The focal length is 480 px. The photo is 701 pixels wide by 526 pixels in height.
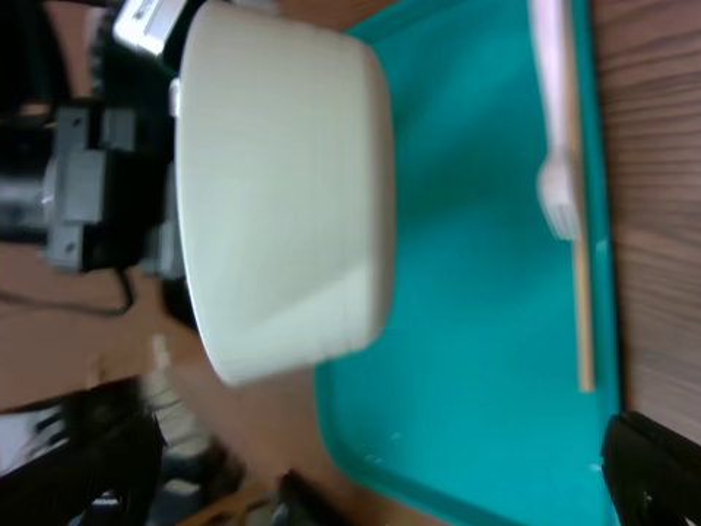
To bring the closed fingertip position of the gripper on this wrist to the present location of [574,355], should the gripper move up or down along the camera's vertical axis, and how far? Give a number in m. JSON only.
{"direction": "down", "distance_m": 0.025}

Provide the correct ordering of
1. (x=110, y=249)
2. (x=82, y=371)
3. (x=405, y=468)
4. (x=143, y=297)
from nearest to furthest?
(x=110, y=249) < (x=405, y=468) < (x=82, y=371) < (x=143, y=297)

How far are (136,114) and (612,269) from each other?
261mm

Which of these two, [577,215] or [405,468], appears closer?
[577,215]

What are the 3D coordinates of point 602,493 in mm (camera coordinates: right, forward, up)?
(162, 294, -148)

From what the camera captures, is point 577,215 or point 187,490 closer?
point 577,215

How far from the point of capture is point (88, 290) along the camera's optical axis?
78.0 centimetres

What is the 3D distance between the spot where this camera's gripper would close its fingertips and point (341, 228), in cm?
5.8

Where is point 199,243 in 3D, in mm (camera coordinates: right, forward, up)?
(-38, 122, 5)

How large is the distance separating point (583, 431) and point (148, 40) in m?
0.323

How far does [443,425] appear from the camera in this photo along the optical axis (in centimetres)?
38.9

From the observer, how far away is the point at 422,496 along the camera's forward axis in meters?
0.408

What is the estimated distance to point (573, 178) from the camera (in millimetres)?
270

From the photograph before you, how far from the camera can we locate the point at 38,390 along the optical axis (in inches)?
28.07

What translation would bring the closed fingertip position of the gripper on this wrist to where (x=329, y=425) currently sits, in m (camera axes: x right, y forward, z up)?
(-0.027, 0.400, -0.134)

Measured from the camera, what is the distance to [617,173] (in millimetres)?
265

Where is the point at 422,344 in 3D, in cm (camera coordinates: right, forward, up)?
(6.1, 39.4, -6.8)

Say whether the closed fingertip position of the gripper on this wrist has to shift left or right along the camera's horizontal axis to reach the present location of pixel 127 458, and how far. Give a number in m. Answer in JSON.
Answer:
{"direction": "left", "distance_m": 0.045}

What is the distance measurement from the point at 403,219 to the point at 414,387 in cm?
14.5

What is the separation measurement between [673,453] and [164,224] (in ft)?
0.605

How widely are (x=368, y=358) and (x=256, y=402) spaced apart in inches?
9.80

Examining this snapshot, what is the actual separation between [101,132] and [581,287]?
26.1cm

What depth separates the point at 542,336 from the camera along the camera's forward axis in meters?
0.312

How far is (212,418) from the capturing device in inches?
29.56

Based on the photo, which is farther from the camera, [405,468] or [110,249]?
[405,468]

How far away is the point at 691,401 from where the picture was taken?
252mm

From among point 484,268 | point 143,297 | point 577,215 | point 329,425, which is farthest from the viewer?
point 143,297
